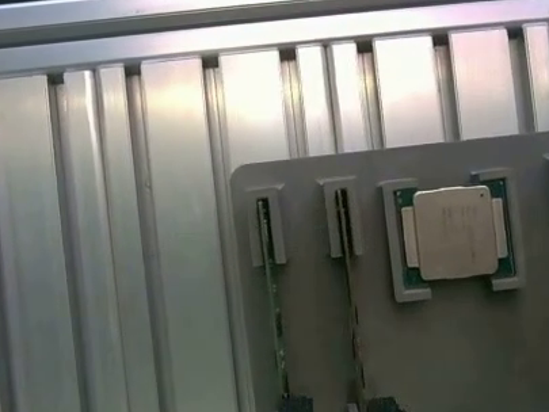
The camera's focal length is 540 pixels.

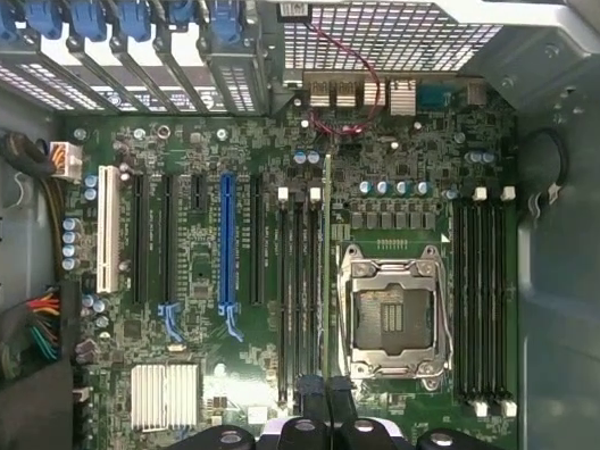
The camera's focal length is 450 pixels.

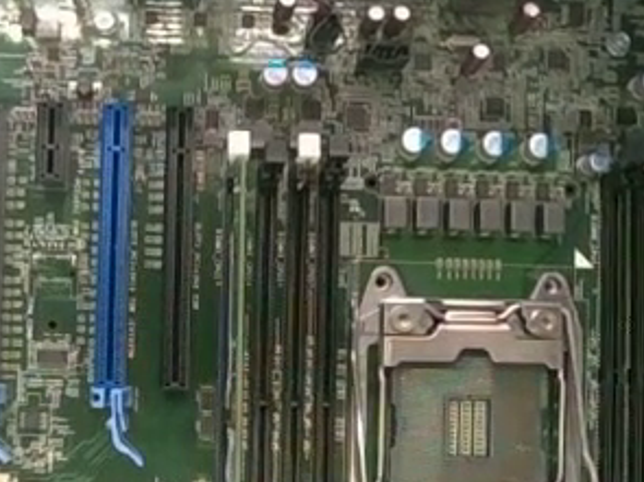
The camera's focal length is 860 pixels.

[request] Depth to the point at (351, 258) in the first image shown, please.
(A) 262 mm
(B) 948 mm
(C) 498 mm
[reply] A
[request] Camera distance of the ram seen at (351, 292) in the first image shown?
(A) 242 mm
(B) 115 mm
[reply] A
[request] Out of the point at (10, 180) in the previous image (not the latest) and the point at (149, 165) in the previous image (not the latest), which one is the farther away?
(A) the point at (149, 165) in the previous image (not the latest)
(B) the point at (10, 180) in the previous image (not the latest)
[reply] A
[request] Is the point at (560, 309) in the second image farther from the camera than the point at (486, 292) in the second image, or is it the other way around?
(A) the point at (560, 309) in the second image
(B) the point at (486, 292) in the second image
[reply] B
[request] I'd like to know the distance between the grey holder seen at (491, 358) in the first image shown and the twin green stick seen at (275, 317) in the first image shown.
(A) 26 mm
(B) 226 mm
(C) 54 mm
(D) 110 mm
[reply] D
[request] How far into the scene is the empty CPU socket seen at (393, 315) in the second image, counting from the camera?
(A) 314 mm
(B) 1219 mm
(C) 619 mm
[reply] A
